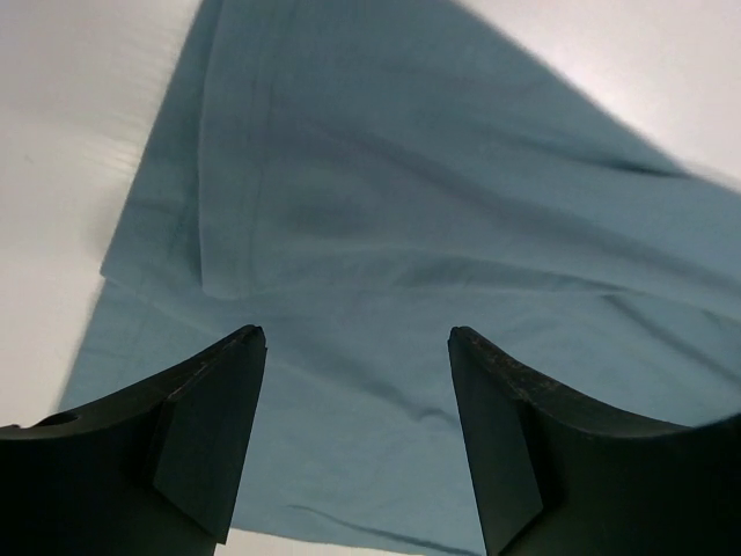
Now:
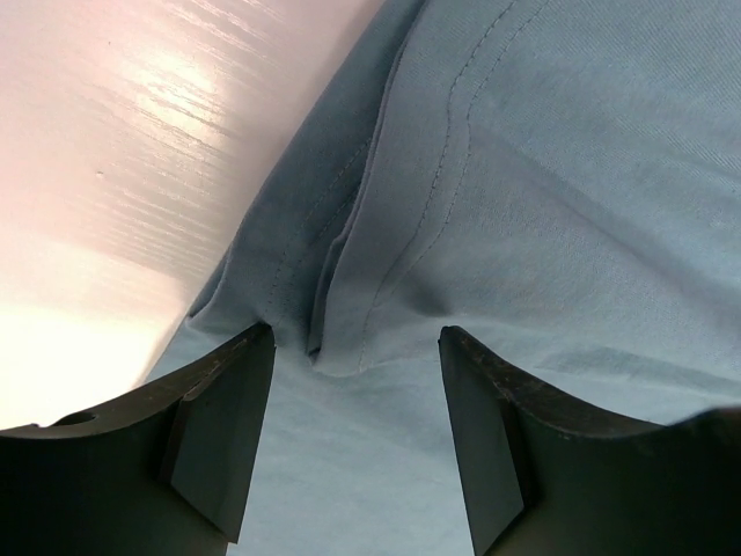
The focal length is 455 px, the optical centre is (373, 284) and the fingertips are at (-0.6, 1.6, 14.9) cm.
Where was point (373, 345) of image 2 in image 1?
[251, 274]
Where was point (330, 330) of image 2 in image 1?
[207, 257]
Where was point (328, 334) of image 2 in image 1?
[205, 260]
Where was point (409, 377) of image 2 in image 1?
[298, 307]
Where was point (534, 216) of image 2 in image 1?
[338, 154]
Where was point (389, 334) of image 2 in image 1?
[263, 263]
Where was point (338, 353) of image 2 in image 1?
[218, 276]
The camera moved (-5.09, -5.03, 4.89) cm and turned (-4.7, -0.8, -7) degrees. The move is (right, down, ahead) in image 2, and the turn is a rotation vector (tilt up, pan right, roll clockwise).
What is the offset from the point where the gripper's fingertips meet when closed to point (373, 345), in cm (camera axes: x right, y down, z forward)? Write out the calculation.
Match in image 1: (251, 274)
Lens distortion: small
Without the rotation = (251, 274) rotated by (4.7, 0.8, 7) degrees = (261, 222)
Shift in y = 222 - 345 = -123 px
Pixels from centre = 222 - 284 = -62 px
Depth = (focal length * move down - pixels from centre * move ahead) / shift = (455 * (-5.03) - (-62) * 4.89) / (-123) = (-2288.65 - (-303.18)) / (-123) = -1985.47 / (-123) = 16.1 cm
Right of the camera = (x - centre x) * depth / focal length = (373 - 373) * 16.1 / 455 = 0.0 cm
Down from the camera = (y - centre y) * depth / focal length = (345 - 284) * 16.1 / 455 = 2.2 cm
Offset = (right, down, depth) - fingertips = (0.0, 2.2, 16.1) - (-0.6, 1.6, 14.9) = (0.6, 0.6, 1.2) cm
If I closed now, would that point be between the fingertips? maybe
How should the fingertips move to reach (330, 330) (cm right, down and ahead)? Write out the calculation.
Match in image 1: (207, 257)
Lens distortion: small
Without the rotation = (207, 257) rotated by (4.7, 0.8, 7) degrees = (219, 200)
Shift in y = 200 - 330 = -130 px
Pixels from centre = 200 - 284 = -84 px
Depth = (focal length * move down - pixels from centre * move ahead) / shift = (455 * (-5.03) - (-84) * 4.89) / (-130) = (-2288.65 - (-410.76)) / (-130) = -1877.89 / (-130) = 14.4 cm
Right of the camera = (x - centre x) * depth / focal length = (330 - 373) * 14.4 / 455 = -1.4 cm
Down from the camera = (y - centre y) * depth / focal length = (330 - 284) * 14.4 / 455 = 1.5 cm
Offset = (right, down, depth) - fingertips = (-1.4, 1.5, 14.4) - (-0.6, 1.6, 14.9) = (-0.8, -0.1, -0.5) cm
If I closed now, would that point be between the fingertips? yes
